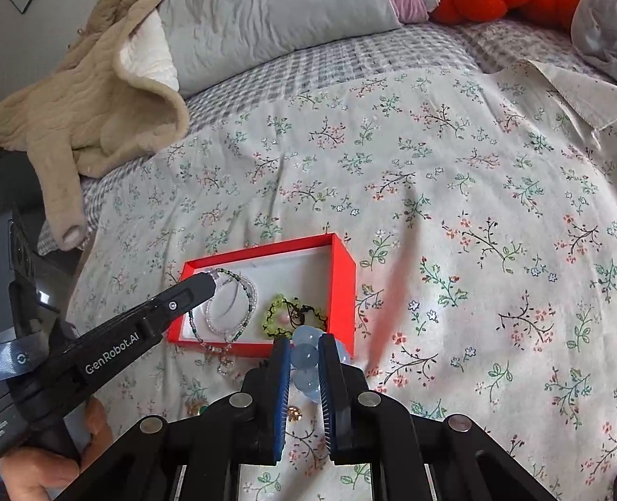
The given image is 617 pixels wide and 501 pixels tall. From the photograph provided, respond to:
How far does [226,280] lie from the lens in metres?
0.30

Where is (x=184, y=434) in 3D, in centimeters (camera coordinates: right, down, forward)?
(-3.2, 4.7, 6.0)

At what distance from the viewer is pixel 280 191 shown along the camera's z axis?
15.08 inches

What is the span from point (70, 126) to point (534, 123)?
1.25m

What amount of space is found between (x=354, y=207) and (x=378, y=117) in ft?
0.55

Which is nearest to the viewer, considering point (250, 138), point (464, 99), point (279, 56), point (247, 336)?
point (247, 336)

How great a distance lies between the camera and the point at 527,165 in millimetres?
259

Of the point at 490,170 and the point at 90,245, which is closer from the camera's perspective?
the point at 490,170

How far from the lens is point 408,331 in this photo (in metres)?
0.23

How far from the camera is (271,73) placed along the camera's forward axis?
57.3 centimetres

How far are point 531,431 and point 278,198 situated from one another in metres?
0.37

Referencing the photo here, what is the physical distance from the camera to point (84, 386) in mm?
82

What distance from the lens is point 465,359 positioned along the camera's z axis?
202mm

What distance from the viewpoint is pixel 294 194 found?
37.3 centimetres

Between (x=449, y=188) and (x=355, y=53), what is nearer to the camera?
(x=449, y=188)

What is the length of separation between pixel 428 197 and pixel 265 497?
0.33 metres

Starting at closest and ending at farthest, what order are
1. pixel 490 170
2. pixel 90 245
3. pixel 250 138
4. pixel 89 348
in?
1. pixel 89 348
2. pixel 490 170
3. pixel 250 138
4. pixel 90 245

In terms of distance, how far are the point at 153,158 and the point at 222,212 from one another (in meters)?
0.26

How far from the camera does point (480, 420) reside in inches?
6.76

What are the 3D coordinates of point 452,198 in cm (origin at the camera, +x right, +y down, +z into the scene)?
(14.7, -5.5, 27.3)

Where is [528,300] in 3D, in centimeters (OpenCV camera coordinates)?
(18.9, 3.9, 19.8)

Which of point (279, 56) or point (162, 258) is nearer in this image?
point (162, 258)

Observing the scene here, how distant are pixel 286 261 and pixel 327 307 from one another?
0.07m
